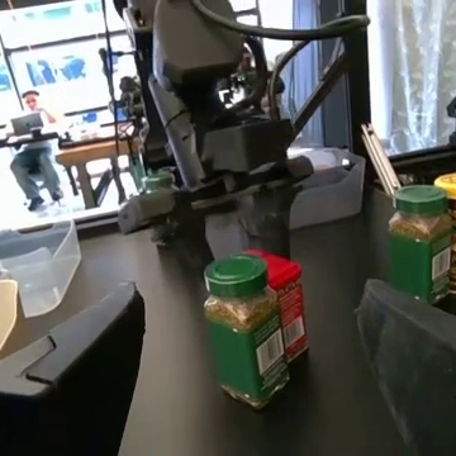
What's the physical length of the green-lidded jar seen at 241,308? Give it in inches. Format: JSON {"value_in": 5}
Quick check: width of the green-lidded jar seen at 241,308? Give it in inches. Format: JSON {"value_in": 2}
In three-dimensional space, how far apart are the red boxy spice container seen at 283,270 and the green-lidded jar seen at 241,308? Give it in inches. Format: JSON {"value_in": 2}
